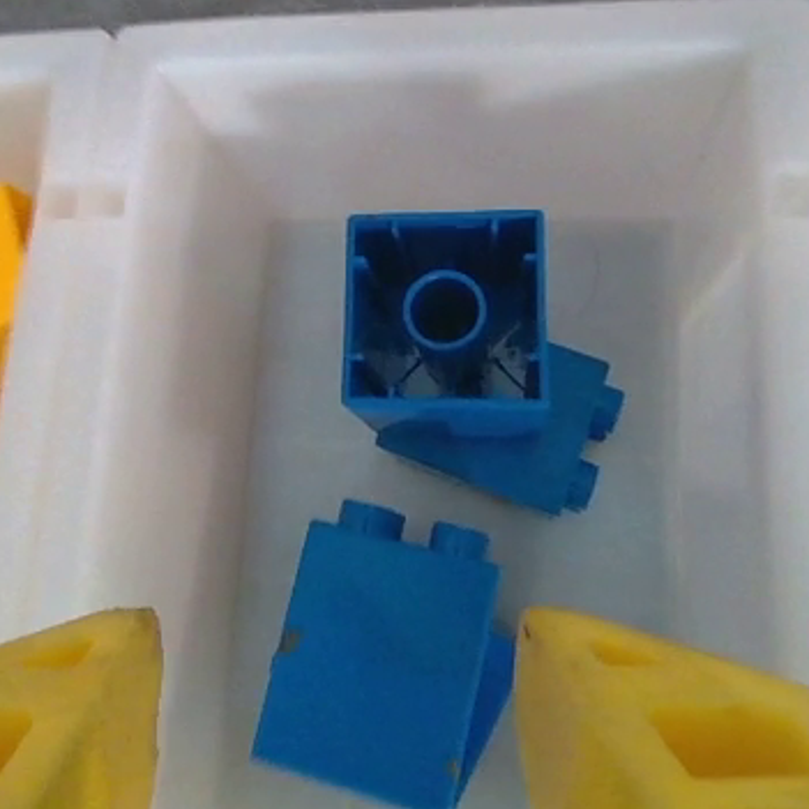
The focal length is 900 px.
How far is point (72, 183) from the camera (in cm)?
16.0
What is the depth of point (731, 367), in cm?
15.1
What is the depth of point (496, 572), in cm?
14.1
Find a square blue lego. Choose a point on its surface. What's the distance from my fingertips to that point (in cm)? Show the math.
Where the fingertips would meet: at (340, 651), depth ≈ 9.3 cm
Square blue lego: at (448, 296), depth ≈ 14.7 cm
Forward = object depth - fingertip depth = 14.7 - 9.3 = 5.4 cm
Right of the fingertips ≈ 1.8 cm
Down from the fingertips ≈ -3.8 cm
Total distance = sqrt(forward^2 + right^2 + down^2) = sqrt(5.4^2 + 1.8^2 + (-3.8)^2) = 6.8 cm
